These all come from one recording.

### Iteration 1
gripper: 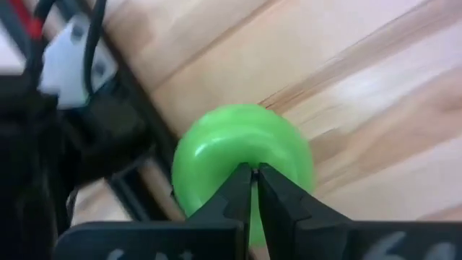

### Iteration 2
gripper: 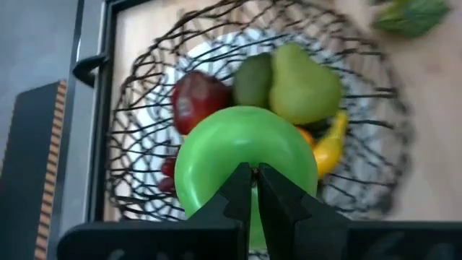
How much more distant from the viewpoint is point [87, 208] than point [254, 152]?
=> 24.9 centimetres
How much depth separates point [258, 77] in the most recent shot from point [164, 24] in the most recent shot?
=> 15.7 centimetres
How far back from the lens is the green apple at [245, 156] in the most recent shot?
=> 11.0 centimetres
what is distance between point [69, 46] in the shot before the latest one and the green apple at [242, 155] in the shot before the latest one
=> 14.9 centimetres
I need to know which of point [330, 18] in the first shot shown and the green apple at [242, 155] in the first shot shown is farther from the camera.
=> point [330, 18] in the first shot shown
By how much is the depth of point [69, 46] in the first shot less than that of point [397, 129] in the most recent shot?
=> 12.5 centimetres
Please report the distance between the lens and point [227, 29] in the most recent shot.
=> 39.2 centimetres
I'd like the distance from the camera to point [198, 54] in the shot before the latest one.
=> 17.0 centimetres
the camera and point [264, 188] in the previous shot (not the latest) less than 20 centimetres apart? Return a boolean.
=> true
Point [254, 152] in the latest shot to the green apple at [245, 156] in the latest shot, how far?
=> 0.4 centimetres
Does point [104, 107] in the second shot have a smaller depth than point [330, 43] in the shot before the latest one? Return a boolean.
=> false
